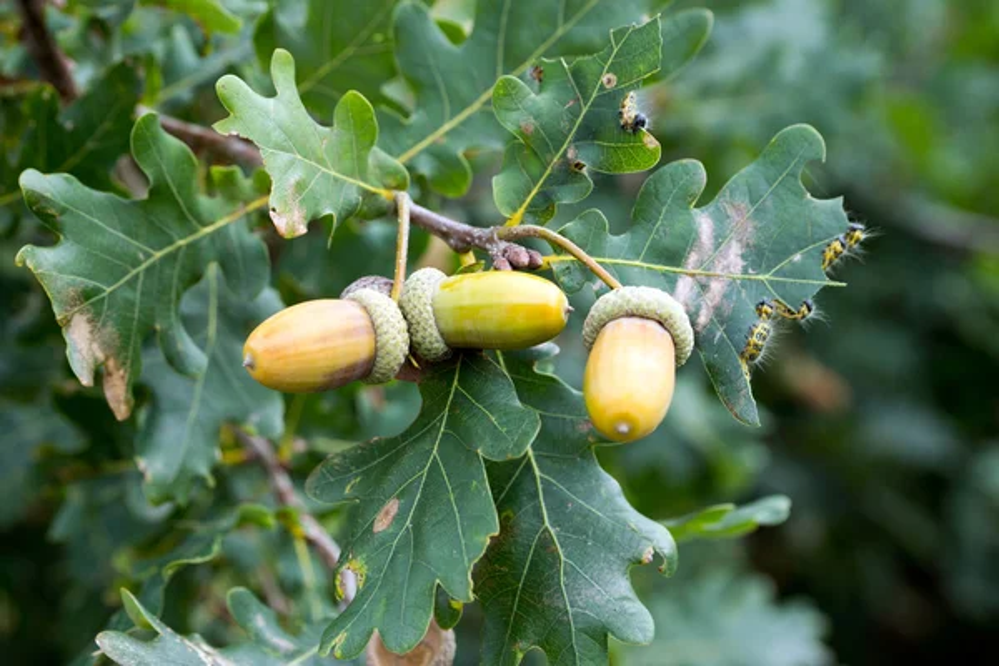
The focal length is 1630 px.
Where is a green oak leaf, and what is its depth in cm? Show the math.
Location: (137, 260)
Edge pixels: (80, 380), (187, 147)
Apparent size = √((187 - 80)² + (380 - 147)²) = 256 px
Real size ≈ 4.7 cm
Distance from the camera = focal length × real size / apparent size = 1630 × 4.7 / 256 = 29.9 cm
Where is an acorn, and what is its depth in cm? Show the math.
Location: (480, 312)
Edge pixels: (403, 313), (571, 308)
Apparent size = √((571 - 403)² + (313 - 308)²) = 168 px
Real size ≈ 2.7 cm
Distance from the camera = focal length × real size / apparent size = 1630 × 2.7 / 168 = 26.2 cm
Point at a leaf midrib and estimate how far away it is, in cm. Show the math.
Location: (167, 252)
Edge pixels: (59, 317), (265, 197)
Apparent size = √((265 - 59)² + (317 - 197)²) = 238 px
Real size ≈ 4.6 cm
Distance from the camera = focal length × real size / apparent size = 1630 × 4.6 / 238 = 31.5 cm
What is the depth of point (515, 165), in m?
0.291
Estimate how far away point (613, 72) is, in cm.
28.1
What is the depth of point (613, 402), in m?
0.252
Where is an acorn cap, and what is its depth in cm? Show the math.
Location: (645, 310)
Edge pixels: (590, 308), (691, 327)
Apparent size = √((691 - 590)² + (327 - 308)²) = 103 px
Real size ≈ 1.7 cm
Distance from the camera = focal length × real size / apparent size = 1630 × 1.7 / 103 = 26.9 cm
